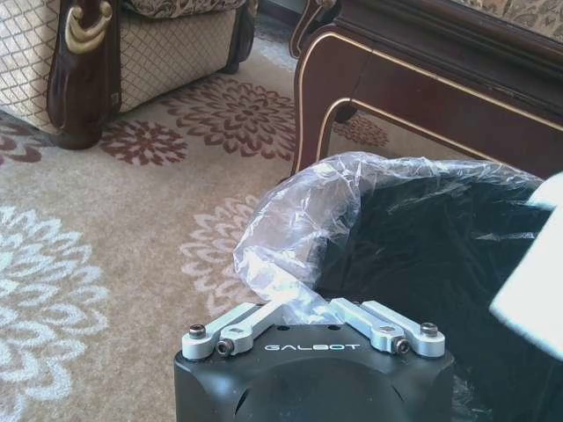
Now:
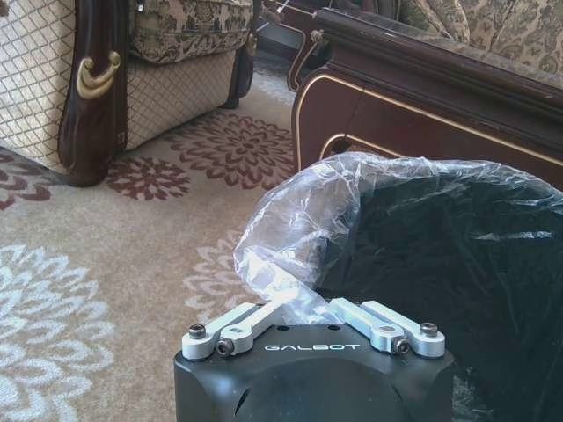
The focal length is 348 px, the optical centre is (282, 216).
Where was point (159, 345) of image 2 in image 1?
[155, 311]
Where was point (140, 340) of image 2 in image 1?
[135, 306]
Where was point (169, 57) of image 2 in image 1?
[165, 12]
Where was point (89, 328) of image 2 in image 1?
[82, 292]
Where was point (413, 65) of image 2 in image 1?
[427, 23]
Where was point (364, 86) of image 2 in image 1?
[372, 46]
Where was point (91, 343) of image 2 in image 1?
[85, 307]
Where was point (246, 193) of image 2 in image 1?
[245, 161]
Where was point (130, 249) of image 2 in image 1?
[125, 214]
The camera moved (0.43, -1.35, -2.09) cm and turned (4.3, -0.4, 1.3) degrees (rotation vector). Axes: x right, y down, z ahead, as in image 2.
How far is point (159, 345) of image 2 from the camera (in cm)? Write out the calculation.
Match in image 1: (155, 311)
Lens distortion: small
Without the rotation = (155, 311) rotated by (-4.3, 0.4, -1.3) degrees = (157, 342)
Disparity in y = 342 - 345 = -3 px, too small to triangulate
Depth ~ 56.7 cm
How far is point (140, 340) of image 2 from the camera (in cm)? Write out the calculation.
Match in image 1: (135, 306)
Lens distortion: small
Without the rotation = (135, 306) rotated by (-4.3, 0.4, -1.3) degrees = (137, 338)
Disparity in x = 137 - 140 = -3 px, too small to triangulate
Depth ~ 56.5 cm
